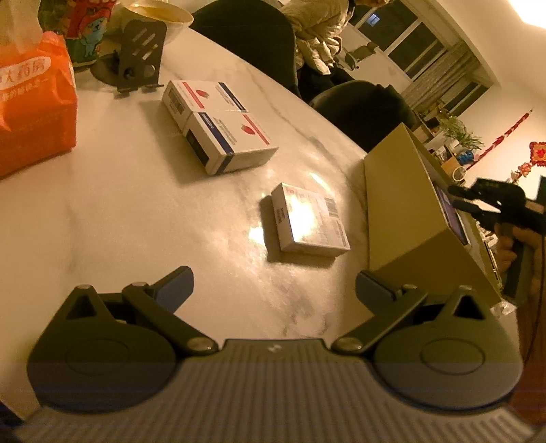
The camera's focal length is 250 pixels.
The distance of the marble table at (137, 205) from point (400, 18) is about 5274 millimetres.
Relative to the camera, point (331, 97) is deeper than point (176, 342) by 786 millimetres.
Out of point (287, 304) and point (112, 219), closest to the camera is point (112, 219).
